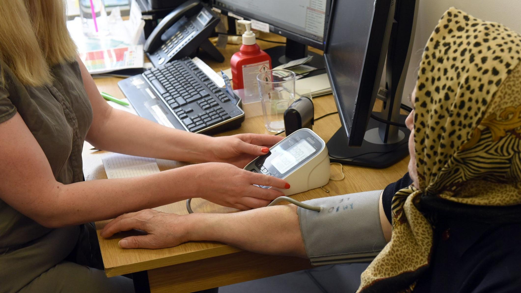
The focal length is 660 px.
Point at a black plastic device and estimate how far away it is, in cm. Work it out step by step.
Location: (183, 98)
Edges: (119, 82), (244, 116)
Span in pixels = √((244 - 119)² + (116 - 82)²) = 130 px
Real span ≈ 31.5 cm
Depth = focal length · real span / span in pixels = 660 · 31.5 / 130 = 159.9 cm
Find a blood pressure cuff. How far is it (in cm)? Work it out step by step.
Location: (342, 229)
Edges: (303, 238), (379, 219)
Span in pixels = √((379 - 303)² + (238 - 219)²) = 78 px
Real span ≈ 14.8 cm
Depth = focal length · real span / span in pixels = 660 · 14.8 / 78 = 125.2 cm
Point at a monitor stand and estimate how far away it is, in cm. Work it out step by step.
Location: (371, 146)
Edges: (329, 152), (407, 140)
Span in pixels = √((407 - 329)² + (152 - 140)²) = 79 px
Real span ≈ 17.6 cm
Depth = focal length · real span / span in pixels = 660 · 17.6 / 79 = 147.0 cm
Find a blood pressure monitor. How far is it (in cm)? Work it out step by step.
Location: (296, 161)
Edges: (244, 167), (329, 158)
Span in pixels = √((329 - 244)² + (167 - 158)²) = 85 px
Real span ≈ 17.1 cm
Depth = focal length · real span / span in pixels = 660 · 17.1 / 85 = 132.8 cm
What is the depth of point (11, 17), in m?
1.16
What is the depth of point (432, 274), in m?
1.09
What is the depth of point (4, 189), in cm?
114.4
